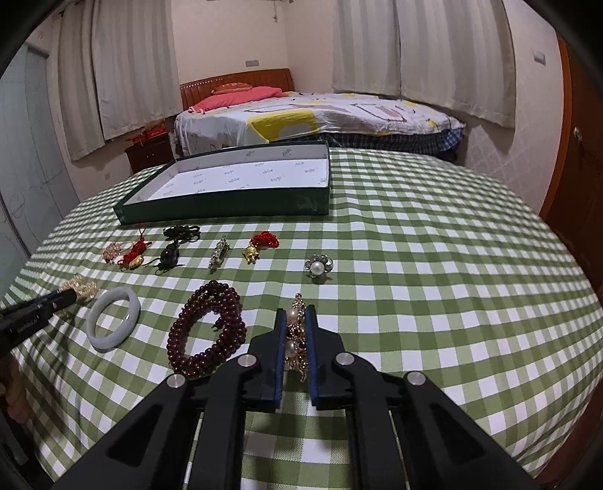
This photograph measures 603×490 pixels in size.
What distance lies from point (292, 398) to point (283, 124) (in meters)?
0.670

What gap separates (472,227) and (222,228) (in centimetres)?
30.7

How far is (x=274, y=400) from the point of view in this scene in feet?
0.198

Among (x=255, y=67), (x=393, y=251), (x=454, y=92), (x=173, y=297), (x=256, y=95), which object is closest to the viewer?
(x=173, y=297)

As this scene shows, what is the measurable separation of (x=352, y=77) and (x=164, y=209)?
208.7cm

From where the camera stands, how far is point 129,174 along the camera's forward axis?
195.9 centimetres

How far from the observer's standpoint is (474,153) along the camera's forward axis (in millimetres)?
1082

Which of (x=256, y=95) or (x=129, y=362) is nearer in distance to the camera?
(x=129, y=362)

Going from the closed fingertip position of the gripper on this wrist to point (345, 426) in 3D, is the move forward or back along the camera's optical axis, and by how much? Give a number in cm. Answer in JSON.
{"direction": "back", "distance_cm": 3.1}

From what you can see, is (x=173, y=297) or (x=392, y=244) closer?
(x=173, y=297)

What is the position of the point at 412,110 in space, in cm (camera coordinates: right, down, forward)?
(66.8, -84.4, 98.5)

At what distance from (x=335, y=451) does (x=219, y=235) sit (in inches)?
8.96

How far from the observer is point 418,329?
141 mm

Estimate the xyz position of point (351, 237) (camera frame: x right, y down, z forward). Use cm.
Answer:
(5.6, -2.1, 22.3)

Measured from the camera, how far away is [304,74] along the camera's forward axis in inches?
81.45

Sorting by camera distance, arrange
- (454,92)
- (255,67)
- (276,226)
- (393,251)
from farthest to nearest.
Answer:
(255,67)
(454,92)
(276,226)
(393,251)

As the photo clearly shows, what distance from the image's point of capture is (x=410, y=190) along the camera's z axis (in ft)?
0.974

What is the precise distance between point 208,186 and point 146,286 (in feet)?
0.721

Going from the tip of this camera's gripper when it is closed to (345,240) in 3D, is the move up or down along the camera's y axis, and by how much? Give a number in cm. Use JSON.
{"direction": "up", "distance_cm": 5.5}

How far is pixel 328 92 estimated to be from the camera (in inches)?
77.05

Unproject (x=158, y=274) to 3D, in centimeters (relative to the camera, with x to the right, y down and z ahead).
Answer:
(-13.7, 1.6, 20.6)

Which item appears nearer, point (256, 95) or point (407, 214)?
point (407, 214)

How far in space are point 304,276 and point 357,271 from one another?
44 mm

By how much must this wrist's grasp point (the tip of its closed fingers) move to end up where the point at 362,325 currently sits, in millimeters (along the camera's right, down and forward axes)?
(46, 9, 21)

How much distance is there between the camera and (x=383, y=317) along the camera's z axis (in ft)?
0.501

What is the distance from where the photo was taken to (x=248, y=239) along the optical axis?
0.233 m

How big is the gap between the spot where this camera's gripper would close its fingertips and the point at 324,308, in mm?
40
